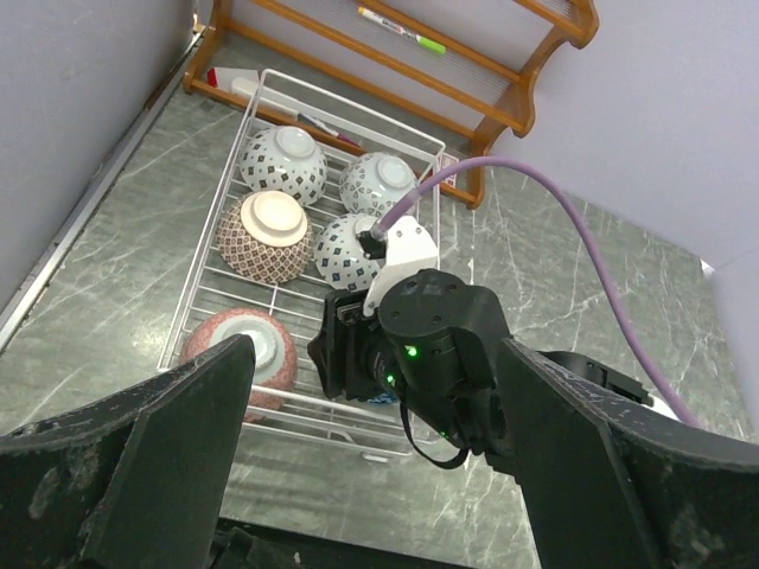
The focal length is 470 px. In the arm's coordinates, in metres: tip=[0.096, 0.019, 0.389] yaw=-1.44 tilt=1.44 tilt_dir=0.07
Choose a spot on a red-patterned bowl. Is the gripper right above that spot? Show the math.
Red-patterned bowl: pixel (273, 340)
Going straight down, the gripper lands at: (223, 495)
Offset right in the picture ~ 0.011 m
Offset up in the picture ~ 0.125 m
Picture right, in the arm's axes = (cos(yaw), sin(yaw)) = (cos(-1.44), sin(-1.44)) = (0.130, -0.991)
Picture up, in the arm's axes = (-sin(yaw), cos(yaw)) = (0.991, 0.130)
Move = offset right * picture right + offset up * picture up = 0.011 * (0.130, -0.991) + 0.125 * (0.991, 0.130) = (0.125, 0.005) m
New position = tip + move = (0.096, 0.019) + (0.125, 0.005) = (0.221, 0.024) m
Length of the move = sqrt(0.125**2 + 0.005**2) = 0.125 m
Lined up (within 0.02 m)? 0.125 >= 0.02, so no
